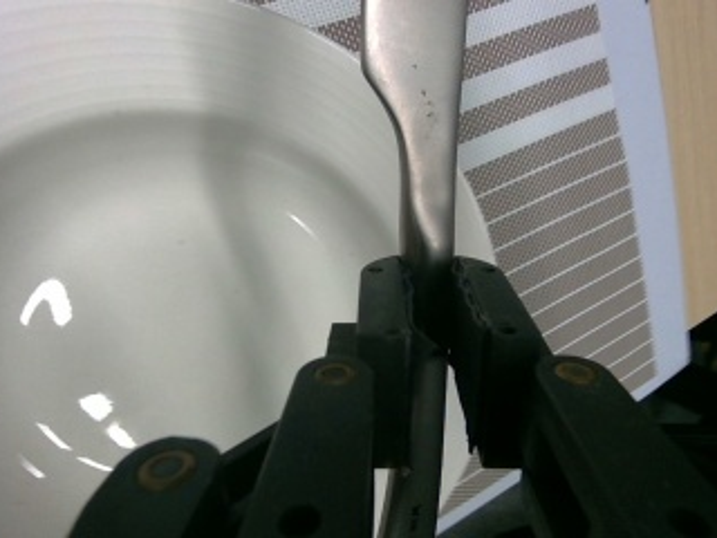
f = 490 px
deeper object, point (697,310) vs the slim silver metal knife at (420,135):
Point (697,310).
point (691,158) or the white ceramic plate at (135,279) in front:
The white ceramic plate at (135,279).
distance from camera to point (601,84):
210 mm.
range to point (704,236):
282 mm.
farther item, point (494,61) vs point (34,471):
Point (494,61).
